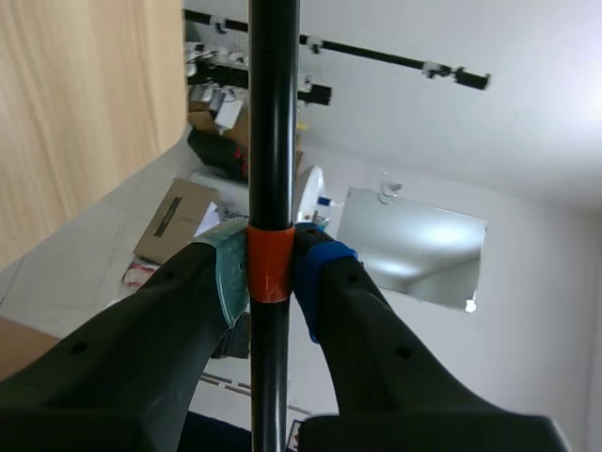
<question>Now find how far pixel x=565, y=84 is from pixel x=320, y=113. (Unit: metres) Digits only.</question>
<answer>1.17</answer>
<question>Seen from the camera, which is farther off, the black rod at pixel x=272, y=140 or pixel x=111, y=233? Don't guess: give not visible if it isn't shown.</question>
<answer>pixel x=111, y=233</answer>
<question>How far are pixel x=394, y=296 and pixel x=82, y=24 from each other (metres)? Digits only.</question>
<answer>2.22</answer>
